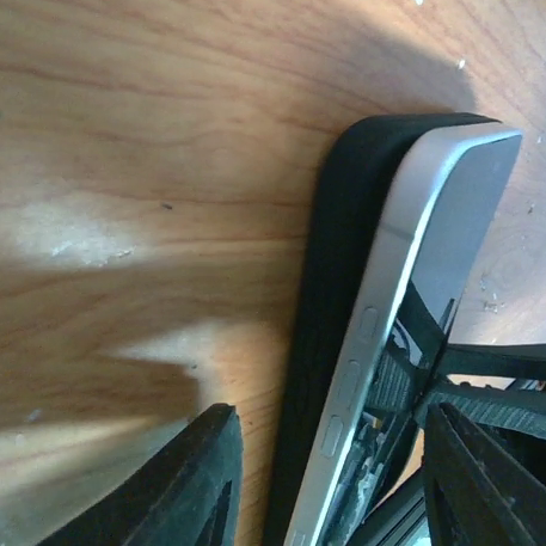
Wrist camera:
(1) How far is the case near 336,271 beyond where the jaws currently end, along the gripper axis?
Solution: 0.012 m forward.
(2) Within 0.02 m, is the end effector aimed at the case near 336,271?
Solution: No
